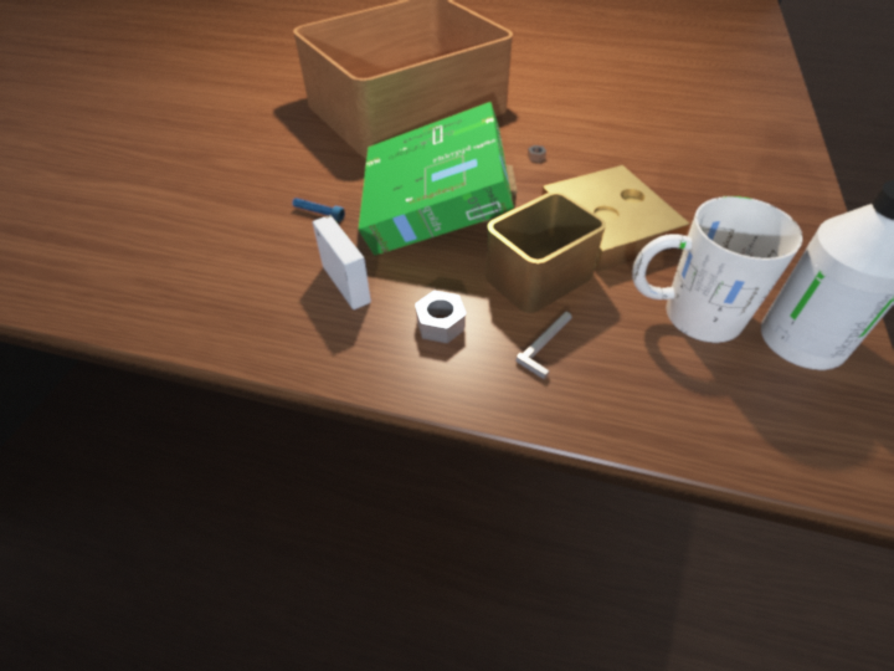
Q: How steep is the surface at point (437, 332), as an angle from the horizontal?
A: ~89°
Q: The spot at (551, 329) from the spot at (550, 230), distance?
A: ~12.3 centimeters
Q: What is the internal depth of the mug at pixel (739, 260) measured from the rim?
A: ~9.5 centimeters
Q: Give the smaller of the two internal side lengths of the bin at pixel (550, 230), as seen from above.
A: ~6.1 centimeters
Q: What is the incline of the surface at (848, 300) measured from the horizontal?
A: ~90°
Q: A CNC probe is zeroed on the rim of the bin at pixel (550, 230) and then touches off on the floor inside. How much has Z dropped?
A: ~5.7 centimeters
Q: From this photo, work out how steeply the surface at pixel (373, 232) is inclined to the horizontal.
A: ~90°
